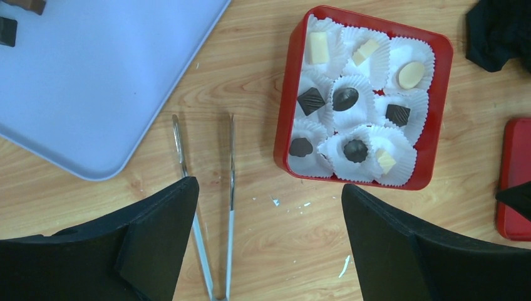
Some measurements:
Along where the gripper points, the separation between its tips and the black cloth at (498, 18) is 30.0 cm.
In the photo, the red box at (349, 18) is found to the right of the gripper.
Laterally, the black cloth at (498, 18) lies away from the gripper tips by 30.8 cm right.
To bring the tool in line with the tray at (94, 65), nudge it left.
In the pointing direction, the distance still to close between the jaws and the red box at (349, 18) is 23.3 cm.
Along the camera's viewing axis, the tray at (94, 65) is 29.4 cm out.
